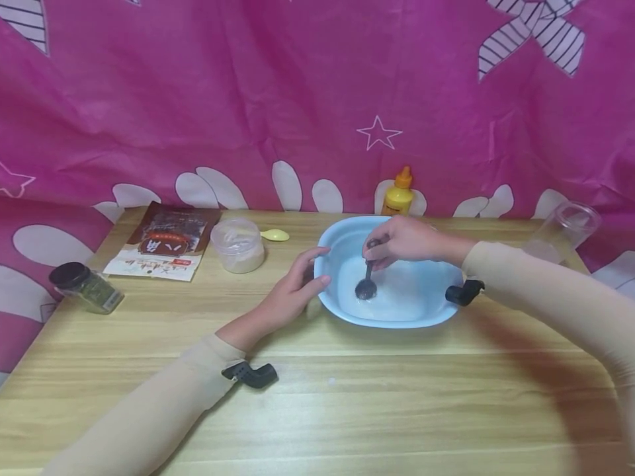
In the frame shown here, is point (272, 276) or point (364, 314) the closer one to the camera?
point (364, 314)

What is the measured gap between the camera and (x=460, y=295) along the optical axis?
416 mm

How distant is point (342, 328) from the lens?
53.7 centimetres

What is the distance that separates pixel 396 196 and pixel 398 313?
0.255 m

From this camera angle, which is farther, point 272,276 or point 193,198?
point 193,198

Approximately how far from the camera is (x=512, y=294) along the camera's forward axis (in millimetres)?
352

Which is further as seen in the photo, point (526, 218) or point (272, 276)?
point (526, 218)

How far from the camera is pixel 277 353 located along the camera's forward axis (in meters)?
0.507

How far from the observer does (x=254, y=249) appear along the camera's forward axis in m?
0.589

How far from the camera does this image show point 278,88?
0.478 m

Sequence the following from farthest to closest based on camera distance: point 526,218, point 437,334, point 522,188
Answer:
1. point 526,218
2. point 522,188
3. point 437,334

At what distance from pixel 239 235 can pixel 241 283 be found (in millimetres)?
110

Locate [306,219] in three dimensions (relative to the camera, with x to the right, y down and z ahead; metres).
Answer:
(-0.025, -0.048, 0.721)

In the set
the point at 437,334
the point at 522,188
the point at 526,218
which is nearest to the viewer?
the point at 437,334

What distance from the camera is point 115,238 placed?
2.165 ft

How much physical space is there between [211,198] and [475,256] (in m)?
0.544

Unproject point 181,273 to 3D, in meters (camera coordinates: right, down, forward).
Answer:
(-0.245, 0.073, 0.600)

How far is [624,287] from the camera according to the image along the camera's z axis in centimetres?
51.9

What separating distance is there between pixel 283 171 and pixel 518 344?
562mm

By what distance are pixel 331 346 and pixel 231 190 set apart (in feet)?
1.335

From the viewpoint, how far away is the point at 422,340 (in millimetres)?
511

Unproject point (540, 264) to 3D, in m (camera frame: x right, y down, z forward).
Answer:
(0.268, 0.036, 0.338)

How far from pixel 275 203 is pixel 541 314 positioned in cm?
54.5
